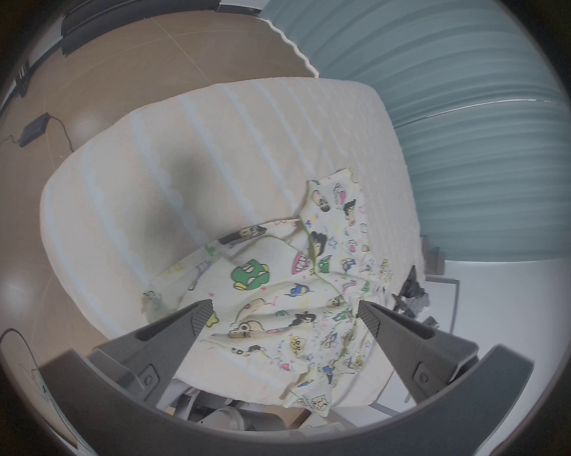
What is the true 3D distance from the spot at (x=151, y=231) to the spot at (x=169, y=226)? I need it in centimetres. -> 2.2
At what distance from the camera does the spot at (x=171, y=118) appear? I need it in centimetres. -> 14.8
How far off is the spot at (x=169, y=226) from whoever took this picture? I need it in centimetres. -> 15.3
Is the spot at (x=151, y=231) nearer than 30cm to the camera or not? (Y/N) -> Y.
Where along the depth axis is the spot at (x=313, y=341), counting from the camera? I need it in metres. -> 0.263
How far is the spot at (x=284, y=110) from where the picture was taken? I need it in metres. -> 0.263
